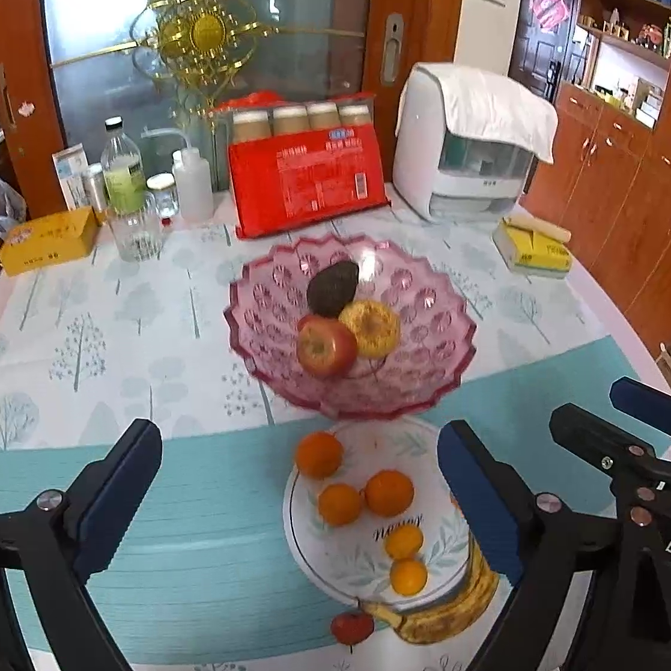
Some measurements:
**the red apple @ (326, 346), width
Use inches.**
2.5 in

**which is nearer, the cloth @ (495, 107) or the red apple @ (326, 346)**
The red apple

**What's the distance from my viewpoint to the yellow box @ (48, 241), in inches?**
20.2 in

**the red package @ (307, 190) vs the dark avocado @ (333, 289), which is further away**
The red package

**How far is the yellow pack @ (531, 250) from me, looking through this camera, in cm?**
53.1 cm

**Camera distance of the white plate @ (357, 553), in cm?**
28.1 cm

